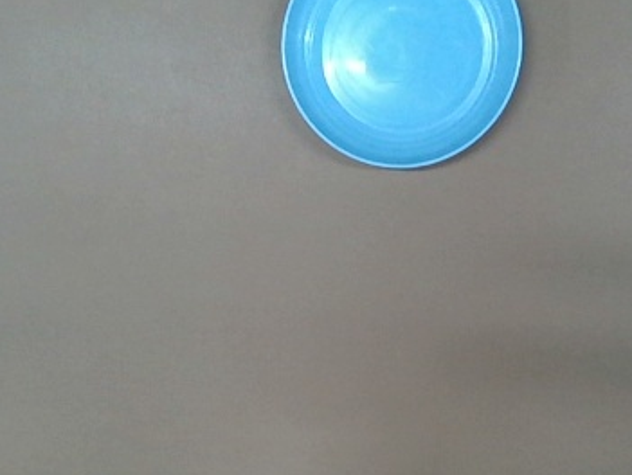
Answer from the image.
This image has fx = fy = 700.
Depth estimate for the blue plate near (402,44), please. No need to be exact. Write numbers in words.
five hundred ninety-five millimetres
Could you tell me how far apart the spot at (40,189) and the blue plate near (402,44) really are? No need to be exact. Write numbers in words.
three hundred fifty-three millimetres
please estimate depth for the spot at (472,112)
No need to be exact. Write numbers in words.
five hundred ninety millimetres
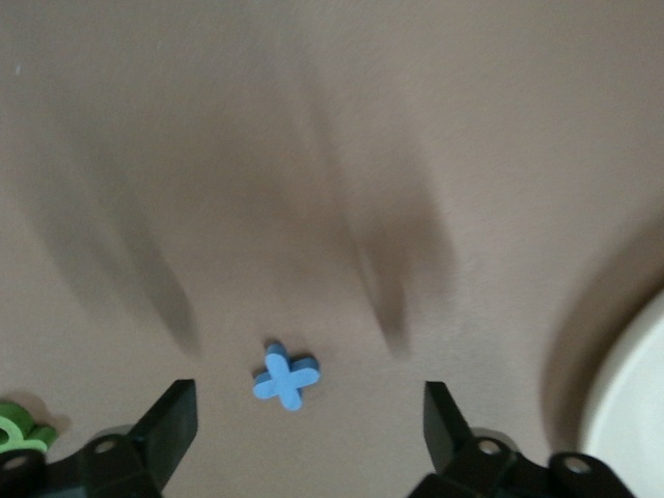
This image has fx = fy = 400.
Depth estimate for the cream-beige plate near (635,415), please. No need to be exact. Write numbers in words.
one hundred seventy-one millimetres
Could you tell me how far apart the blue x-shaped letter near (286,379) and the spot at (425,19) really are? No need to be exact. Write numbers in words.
one hundred forty-five millimetres
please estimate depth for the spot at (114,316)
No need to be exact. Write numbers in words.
one hundred sixty-nine millimetres
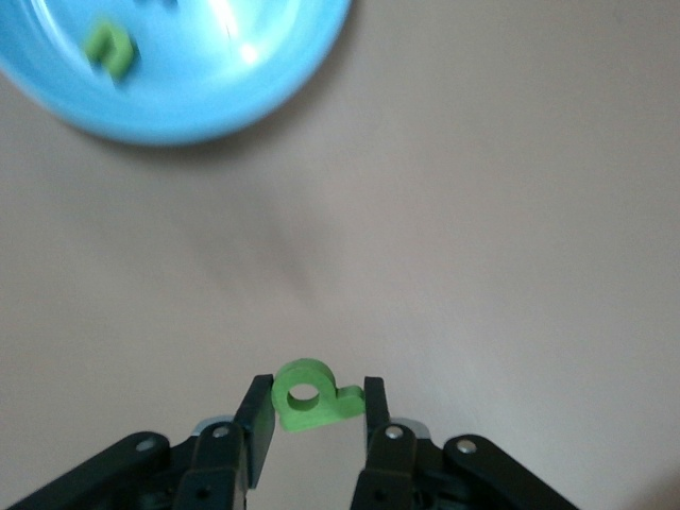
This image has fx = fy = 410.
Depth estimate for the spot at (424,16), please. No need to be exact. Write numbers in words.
two hundred thirty-one millimetres
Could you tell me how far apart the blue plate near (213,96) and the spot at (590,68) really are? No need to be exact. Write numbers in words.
two hundred sixteen millimetres
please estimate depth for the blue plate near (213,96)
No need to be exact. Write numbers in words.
two hundred nineteen millimetres
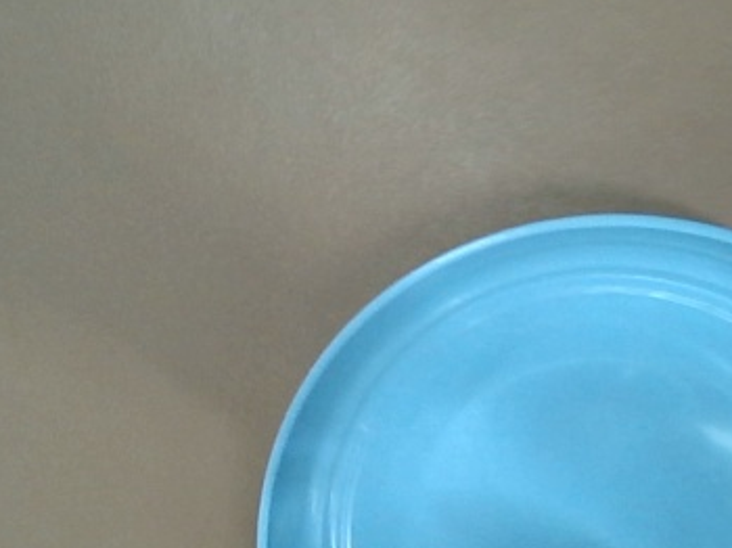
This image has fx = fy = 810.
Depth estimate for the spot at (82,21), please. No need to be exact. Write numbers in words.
two hundred seventy-three millimetres
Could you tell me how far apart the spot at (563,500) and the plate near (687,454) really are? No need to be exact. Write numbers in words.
thirty-eight millimetres
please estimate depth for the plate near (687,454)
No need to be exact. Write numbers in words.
two hundred twenty millimetres
